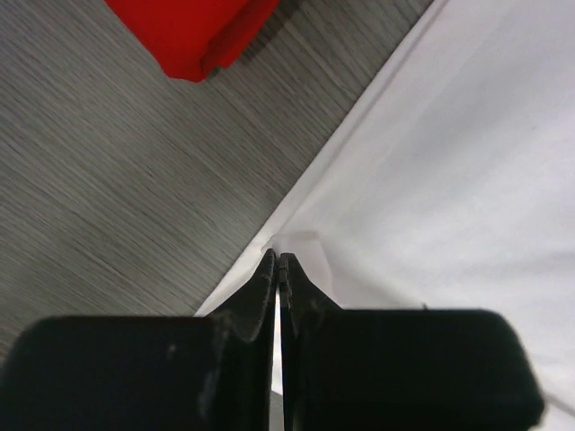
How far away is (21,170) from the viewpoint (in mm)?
164

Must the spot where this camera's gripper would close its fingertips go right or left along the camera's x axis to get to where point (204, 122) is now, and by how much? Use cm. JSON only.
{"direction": "left", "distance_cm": 3.3}

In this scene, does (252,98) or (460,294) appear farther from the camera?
(460,294)

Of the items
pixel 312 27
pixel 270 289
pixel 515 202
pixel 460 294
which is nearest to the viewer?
pixel 270 289

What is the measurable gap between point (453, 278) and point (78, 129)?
0.197 m

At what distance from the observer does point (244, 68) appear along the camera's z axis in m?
0.143

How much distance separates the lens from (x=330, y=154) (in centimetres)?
15.8

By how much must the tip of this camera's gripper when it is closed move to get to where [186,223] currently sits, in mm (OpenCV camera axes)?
(-47, -15, 26)

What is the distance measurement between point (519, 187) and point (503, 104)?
41 millimetres

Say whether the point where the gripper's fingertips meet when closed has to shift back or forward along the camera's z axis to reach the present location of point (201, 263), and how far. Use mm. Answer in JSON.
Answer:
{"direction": "forward", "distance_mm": 36}

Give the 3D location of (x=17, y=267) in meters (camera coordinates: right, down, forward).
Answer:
(-0.147, 0.027, 0.189)

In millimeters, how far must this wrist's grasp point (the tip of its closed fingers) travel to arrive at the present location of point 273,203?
32

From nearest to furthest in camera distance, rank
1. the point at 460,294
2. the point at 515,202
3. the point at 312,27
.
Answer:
1. the point at 312,27
2. the point at 515,202
3. the point at 460,294

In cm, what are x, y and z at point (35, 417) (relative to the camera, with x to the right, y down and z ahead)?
(-2.1, 1.6, 2.9)

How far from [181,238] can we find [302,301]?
0.345ft

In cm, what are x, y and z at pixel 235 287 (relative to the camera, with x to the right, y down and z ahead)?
(-2.9, 3.8, 19.2)

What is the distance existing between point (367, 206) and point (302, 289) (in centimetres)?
8.0

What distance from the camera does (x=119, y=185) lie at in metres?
0.167

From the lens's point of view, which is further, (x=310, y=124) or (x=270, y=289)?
(x=310, y=124)

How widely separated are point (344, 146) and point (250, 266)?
0.256 ft

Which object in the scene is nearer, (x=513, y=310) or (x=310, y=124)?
(x=310, y=124)

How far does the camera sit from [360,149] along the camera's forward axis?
15.7 cm

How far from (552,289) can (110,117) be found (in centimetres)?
23.8

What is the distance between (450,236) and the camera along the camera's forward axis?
175 millimetres

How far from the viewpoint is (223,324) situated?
3.5cm

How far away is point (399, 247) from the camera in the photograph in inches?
7.01

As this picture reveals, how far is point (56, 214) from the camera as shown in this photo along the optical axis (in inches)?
6.87
